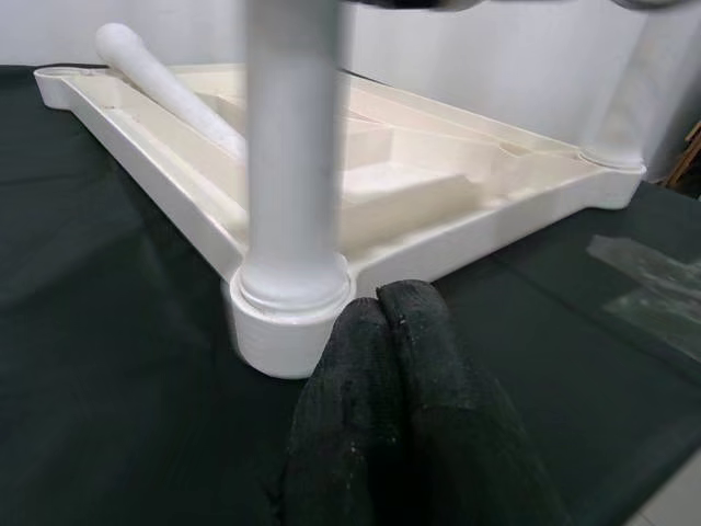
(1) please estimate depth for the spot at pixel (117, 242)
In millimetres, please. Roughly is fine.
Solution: 290 mm
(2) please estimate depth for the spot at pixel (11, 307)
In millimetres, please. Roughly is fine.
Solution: 233 mm
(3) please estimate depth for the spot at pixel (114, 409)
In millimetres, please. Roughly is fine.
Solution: 188 mm
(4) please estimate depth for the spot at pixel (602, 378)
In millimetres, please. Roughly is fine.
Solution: 232 mm
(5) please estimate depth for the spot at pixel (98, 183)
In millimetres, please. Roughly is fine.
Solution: 359 mm
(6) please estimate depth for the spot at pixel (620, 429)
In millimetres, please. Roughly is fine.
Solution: 206 mm
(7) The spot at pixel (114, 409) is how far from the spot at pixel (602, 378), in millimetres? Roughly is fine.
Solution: 235 mm
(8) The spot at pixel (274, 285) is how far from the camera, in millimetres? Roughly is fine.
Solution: 194 mm
